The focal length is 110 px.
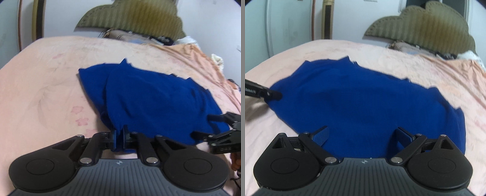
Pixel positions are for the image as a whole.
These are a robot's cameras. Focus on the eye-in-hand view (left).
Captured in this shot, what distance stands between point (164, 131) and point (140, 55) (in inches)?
15.71

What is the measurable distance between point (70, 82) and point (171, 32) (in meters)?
2.058

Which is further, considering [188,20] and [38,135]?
[188,20]

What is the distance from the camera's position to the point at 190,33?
5.729 feet

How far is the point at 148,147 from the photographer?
0.073 meters

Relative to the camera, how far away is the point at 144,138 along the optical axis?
0.288 ft

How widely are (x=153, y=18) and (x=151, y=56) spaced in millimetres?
1300

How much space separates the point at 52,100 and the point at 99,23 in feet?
4.276

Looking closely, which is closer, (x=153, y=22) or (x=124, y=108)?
(x=124, y=108)

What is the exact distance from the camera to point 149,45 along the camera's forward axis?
2.341 feet

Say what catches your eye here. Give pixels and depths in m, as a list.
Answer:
- bed (37, 84): 0.206 m

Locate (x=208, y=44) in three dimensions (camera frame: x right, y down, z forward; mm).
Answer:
(1761, -1117, 1505)

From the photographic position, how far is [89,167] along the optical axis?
0.178ft

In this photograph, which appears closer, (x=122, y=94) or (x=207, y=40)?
(x=122, y=94)

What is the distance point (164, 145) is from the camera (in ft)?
0.246

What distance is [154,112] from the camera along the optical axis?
201mm

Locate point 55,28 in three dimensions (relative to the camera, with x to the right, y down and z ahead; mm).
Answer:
(-728, -822, 943)

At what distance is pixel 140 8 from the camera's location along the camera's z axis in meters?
1.119
